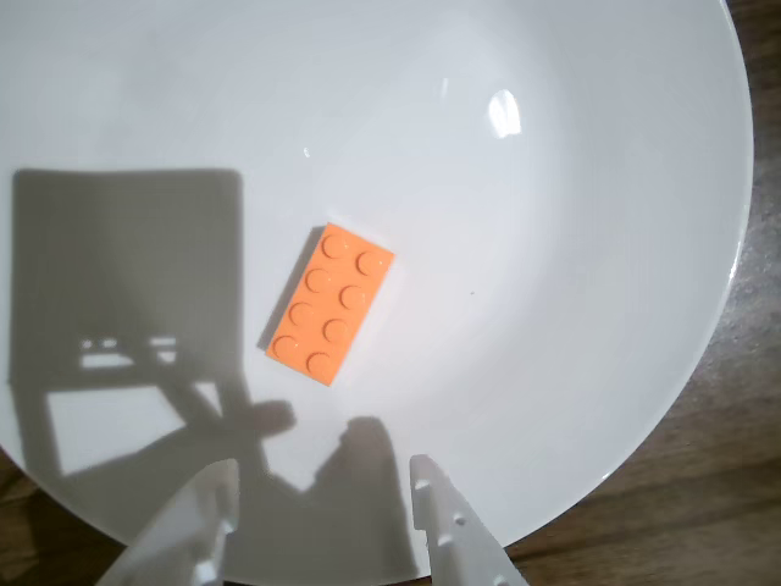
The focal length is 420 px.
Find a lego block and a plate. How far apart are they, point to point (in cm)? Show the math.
Lego block: pixel (333, 303), depth: about 10.7 cm
Plate: pixel (586, 244), depth: about 10.8 cm
Gap across the image: about 6.6 cm
Depth gap = 10.8 - 10.7 = 0.1 cm
Total distance = sqrt(gap across the image^2 + depth gap^2) = sqrt(6.6^2 + 0.1^2) = 6.6 cm
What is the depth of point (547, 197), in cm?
11.2
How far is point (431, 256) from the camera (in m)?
0.117
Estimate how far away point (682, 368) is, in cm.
9.5
